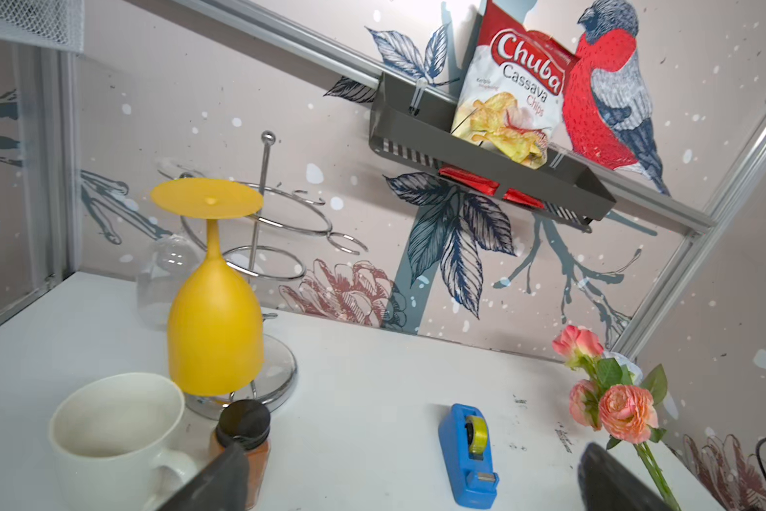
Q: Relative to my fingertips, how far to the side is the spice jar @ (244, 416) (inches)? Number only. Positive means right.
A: -6
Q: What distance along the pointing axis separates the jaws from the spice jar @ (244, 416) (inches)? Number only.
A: 6
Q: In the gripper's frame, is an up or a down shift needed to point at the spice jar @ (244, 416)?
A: down
